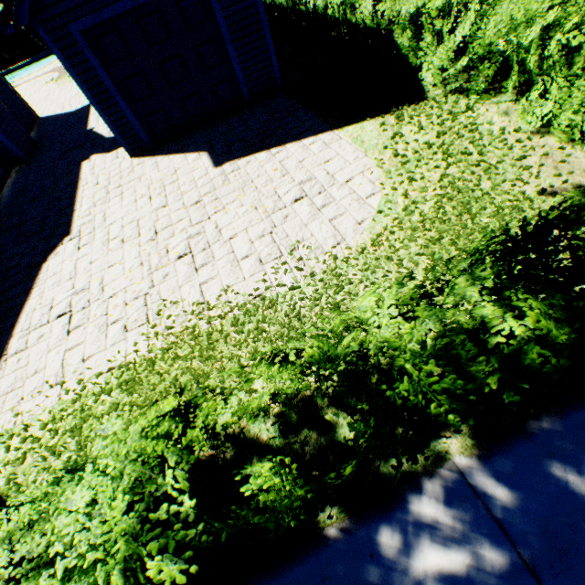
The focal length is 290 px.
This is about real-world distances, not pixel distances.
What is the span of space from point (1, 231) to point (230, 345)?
8.86m

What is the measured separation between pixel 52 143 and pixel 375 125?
42.7ft

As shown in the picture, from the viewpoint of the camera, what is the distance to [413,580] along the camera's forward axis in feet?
7.76

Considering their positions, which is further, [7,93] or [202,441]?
[7,93]

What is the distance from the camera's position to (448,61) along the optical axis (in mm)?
6074

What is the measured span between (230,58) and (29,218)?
7314 mm

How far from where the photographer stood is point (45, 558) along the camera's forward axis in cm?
221

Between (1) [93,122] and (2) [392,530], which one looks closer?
(2) [392,530]

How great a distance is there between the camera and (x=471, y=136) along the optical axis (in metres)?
5.49

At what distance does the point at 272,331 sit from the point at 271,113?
7.05 metres

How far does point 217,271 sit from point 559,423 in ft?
15.7

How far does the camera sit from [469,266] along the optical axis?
2594mm

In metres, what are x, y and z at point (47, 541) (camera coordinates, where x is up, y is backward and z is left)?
(-1.91, -2.24, 1.88)

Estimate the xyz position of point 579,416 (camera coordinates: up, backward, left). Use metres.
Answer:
(-1.14, -2.70, -2.65)

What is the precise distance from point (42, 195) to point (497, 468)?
1250 centimetres

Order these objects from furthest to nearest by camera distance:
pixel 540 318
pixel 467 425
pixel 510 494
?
pixel 467 425 → pixel 510 494 → pixel 540 318

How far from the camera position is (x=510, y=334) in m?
2.12

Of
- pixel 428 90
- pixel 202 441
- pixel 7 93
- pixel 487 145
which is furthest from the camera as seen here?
pixel 7 93

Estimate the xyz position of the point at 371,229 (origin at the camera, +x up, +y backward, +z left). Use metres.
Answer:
(1.03, -4.81, -1.30)

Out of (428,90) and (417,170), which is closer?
(417,170)

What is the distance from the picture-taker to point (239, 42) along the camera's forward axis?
317 inches

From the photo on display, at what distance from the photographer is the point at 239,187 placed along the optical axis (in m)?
6.53

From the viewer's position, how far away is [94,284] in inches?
229
